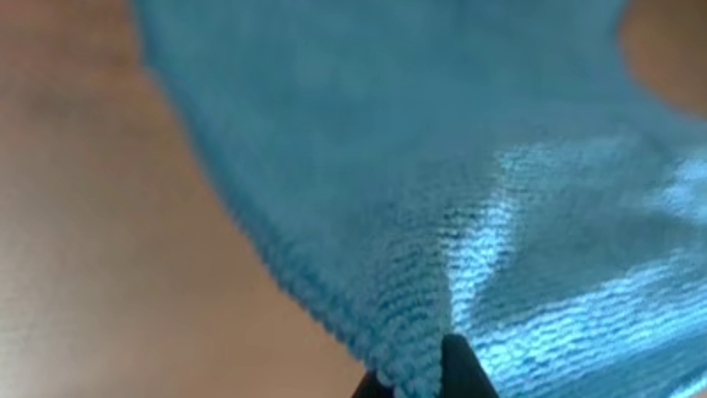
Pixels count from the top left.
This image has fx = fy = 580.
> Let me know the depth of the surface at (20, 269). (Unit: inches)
8.5
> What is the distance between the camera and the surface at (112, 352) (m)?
0.249
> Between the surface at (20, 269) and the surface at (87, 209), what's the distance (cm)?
2.9
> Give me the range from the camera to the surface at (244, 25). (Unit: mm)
214
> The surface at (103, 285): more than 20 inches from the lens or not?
no
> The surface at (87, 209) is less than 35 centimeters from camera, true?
yes
